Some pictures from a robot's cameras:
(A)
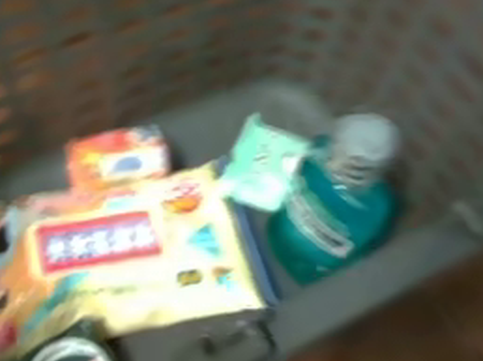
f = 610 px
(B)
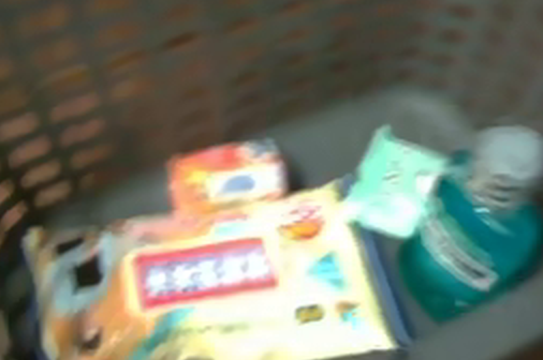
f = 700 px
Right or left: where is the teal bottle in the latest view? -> right
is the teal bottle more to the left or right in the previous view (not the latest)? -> right
